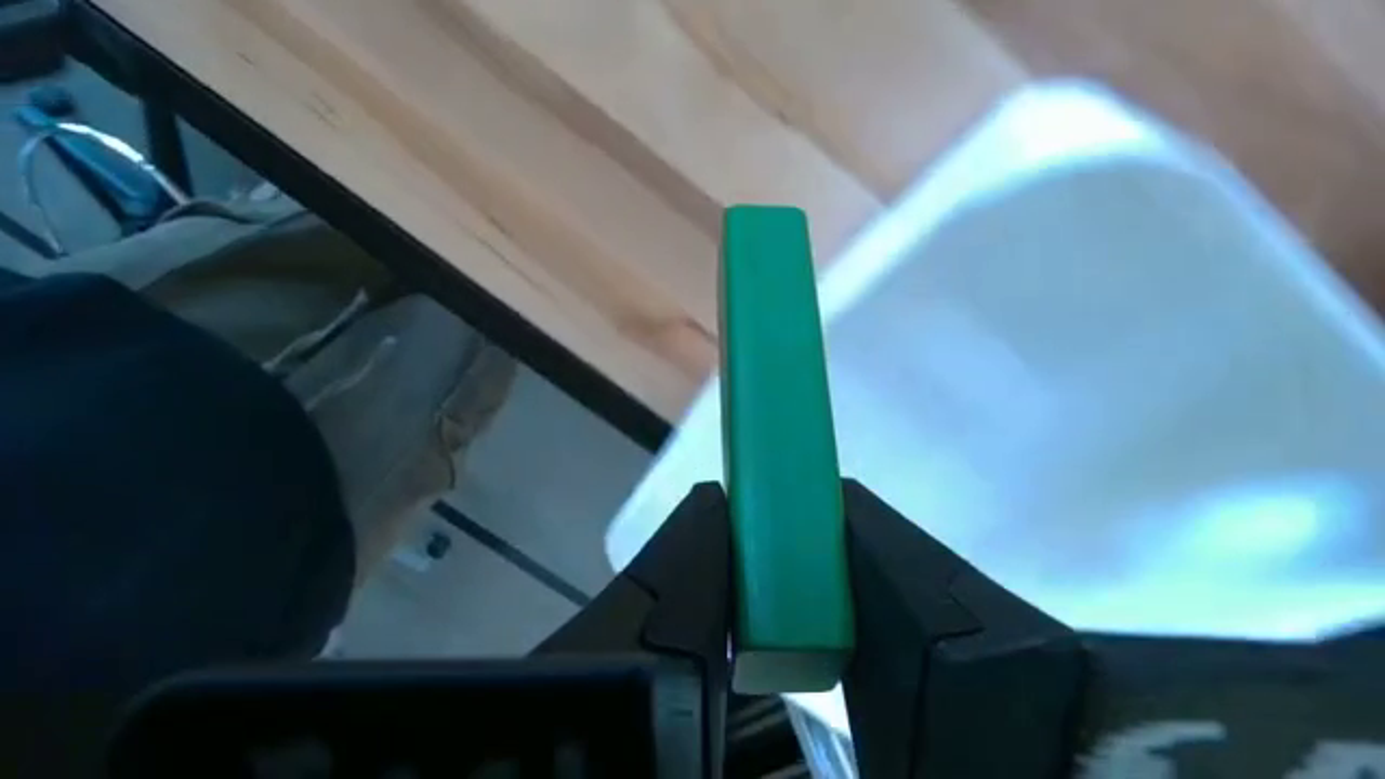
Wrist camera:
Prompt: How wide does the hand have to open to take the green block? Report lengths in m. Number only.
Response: 0.014

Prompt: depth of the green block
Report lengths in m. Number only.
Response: 0.079

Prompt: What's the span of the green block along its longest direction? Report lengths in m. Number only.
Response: 0.072

